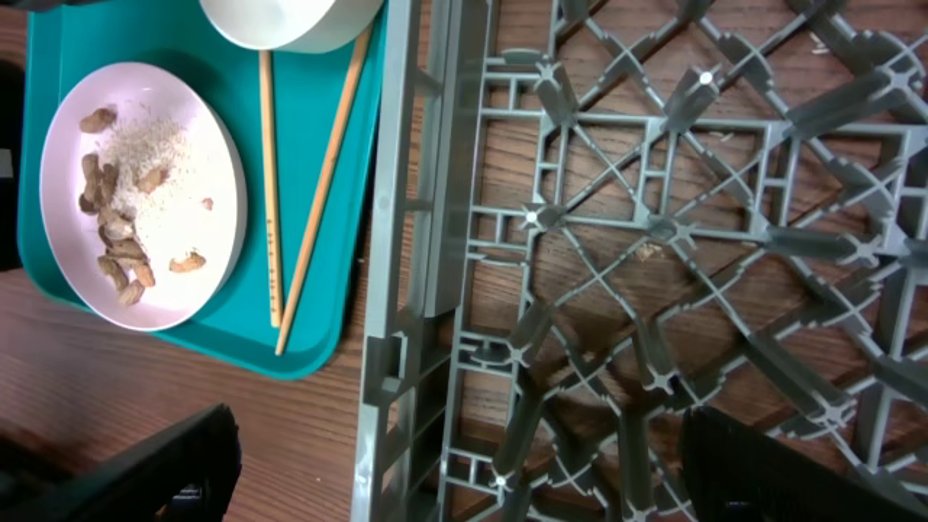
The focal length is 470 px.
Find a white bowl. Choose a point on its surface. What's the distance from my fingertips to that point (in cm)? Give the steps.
Where the fingertips would meet: pixel (459, 432), depth: about 9.5 cm
White bowl: pixel (134, 87), depth: about 33.4 cm
Forward = object depth - fingertip depth = 33.4 - 9.5 = 23.9 cm
Right of the fingertips: about -23.4 cm
Down from the fingertips: about -15.8 cm
Straight-line distance = sqrt(forward^2 + right^2 + down^2) = sqrt(23.9^2 + (-23.4)^2 + (-15.8)^2) = 37.0 cm
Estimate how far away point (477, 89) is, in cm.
24.5
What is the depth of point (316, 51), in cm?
27.6
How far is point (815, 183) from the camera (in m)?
0.22
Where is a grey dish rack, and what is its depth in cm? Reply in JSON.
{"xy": [413, 450], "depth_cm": 24.3}
